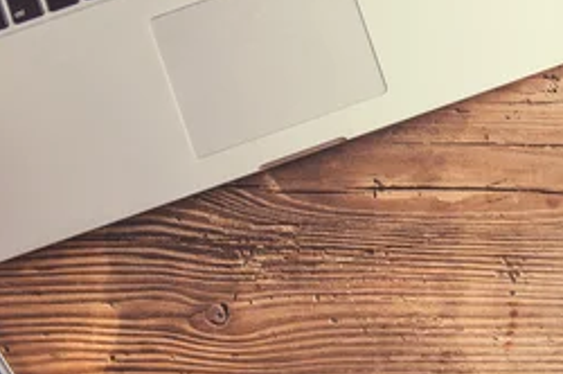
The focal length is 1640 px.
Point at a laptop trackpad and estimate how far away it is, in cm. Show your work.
Position in the image: (269, 57)
Edges: (174, 91), (363, 21)
Apparent size = √((363 - 174)² + (91 - 21)²) = 202 px
True size ≈ 10.4 cm
Distance = focal length · true size / apparent size = 1640 · 10.4 / 202 = 84.4 cm
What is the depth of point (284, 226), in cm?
89.2
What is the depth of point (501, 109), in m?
0.89
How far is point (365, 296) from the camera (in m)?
0.89
